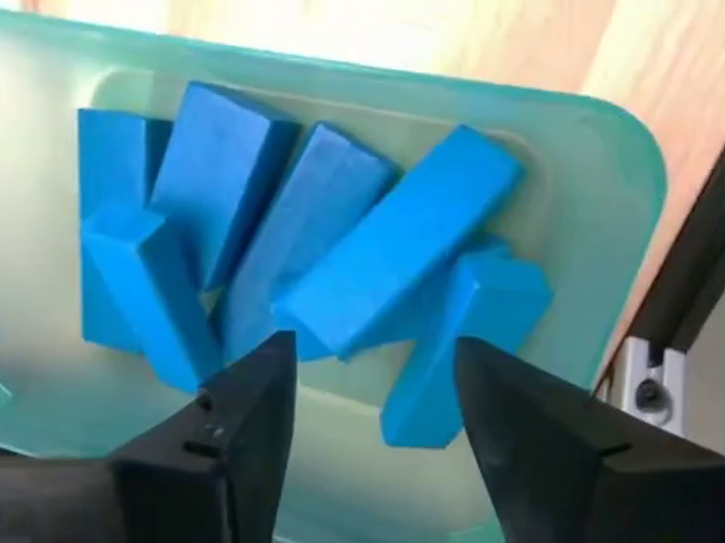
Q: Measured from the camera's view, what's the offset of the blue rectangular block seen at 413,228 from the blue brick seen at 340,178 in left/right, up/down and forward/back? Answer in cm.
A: 2.1 cm to the right, 1.7 cm down and 1.0 cm back
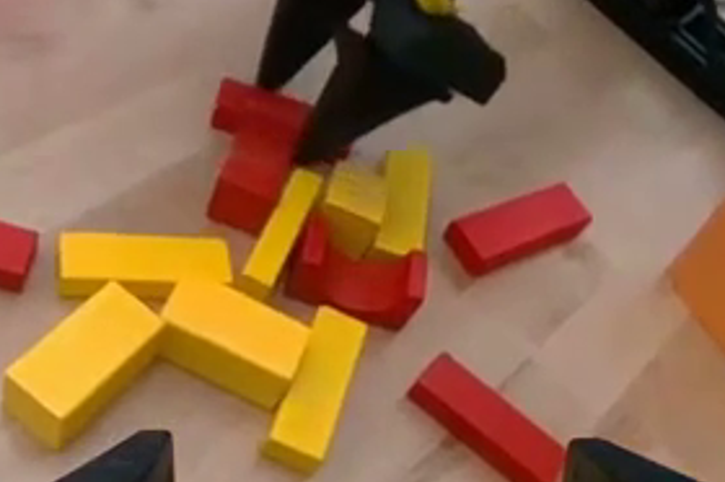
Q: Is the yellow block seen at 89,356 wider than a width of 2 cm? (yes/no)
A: Yes
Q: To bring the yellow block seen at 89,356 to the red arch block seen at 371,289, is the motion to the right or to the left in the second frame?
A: Right
